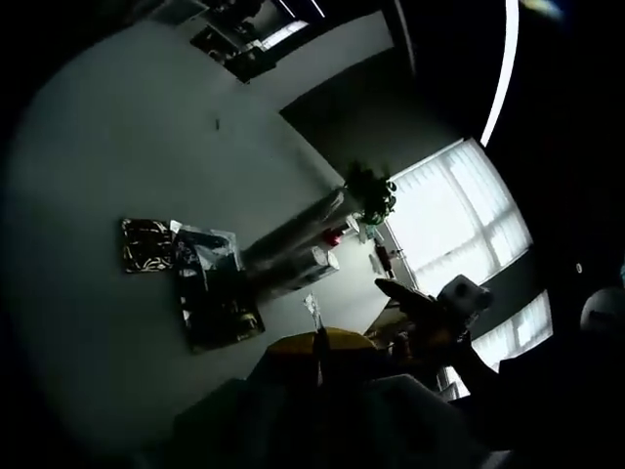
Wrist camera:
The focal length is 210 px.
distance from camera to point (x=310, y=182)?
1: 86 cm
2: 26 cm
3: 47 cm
1
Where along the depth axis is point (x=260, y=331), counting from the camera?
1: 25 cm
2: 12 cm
1
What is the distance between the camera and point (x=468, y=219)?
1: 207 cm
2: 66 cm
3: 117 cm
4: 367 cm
1
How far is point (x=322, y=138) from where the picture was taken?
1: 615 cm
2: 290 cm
2
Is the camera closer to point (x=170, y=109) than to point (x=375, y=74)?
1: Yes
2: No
1
